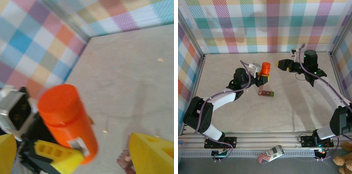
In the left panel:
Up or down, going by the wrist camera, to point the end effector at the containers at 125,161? down
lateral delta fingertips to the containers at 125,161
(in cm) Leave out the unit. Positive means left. -13.0
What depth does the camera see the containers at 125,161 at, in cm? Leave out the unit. 33.3
